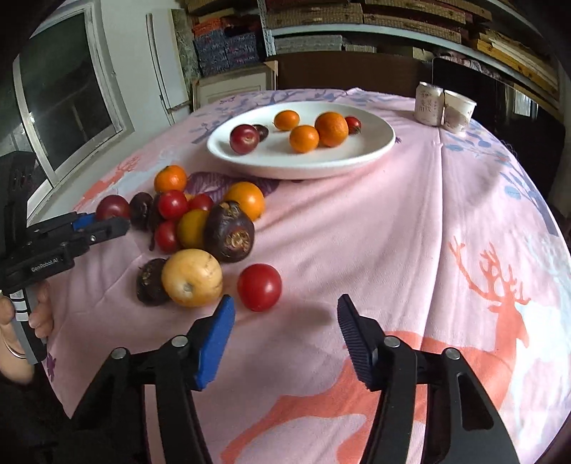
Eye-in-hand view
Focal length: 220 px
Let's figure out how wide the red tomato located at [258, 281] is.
2.7 centimetres
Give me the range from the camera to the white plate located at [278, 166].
18.9 centimetres
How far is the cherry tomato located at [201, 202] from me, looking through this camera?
19.2 centimetres
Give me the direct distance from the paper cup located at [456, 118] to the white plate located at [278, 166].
40.0 centimetres
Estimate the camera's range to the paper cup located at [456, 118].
28.3 centimetres
